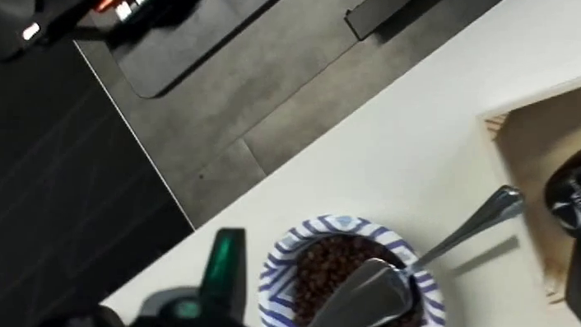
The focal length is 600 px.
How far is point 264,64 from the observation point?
1521mm

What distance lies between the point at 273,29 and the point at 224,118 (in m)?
0.27

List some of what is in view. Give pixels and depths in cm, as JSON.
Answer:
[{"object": "handle", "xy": [468, 230], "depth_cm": 39.8}]

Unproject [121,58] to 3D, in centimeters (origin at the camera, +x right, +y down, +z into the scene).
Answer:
(-15.8, -9.8, 56.7)

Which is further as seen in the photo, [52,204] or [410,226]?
[52,204]

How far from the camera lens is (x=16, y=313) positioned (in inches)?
79.91

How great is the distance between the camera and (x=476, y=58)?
17.00 inches

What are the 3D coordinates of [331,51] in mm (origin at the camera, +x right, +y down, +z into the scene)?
(97, -266, 1442)

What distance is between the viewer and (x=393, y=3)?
131.9 centimetres

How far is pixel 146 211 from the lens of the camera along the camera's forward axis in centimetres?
173.6

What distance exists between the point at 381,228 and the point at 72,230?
5.234 ft

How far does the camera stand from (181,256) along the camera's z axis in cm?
57.1

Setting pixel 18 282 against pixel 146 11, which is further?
pixel 18 282

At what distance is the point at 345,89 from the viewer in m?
1.44

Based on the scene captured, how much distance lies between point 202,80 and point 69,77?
449mm

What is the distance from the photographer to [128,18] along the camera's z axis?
0.51 meters

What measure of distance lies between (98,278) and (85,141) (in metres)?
0.43

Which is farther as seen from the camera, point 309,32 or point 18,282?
point 18,282
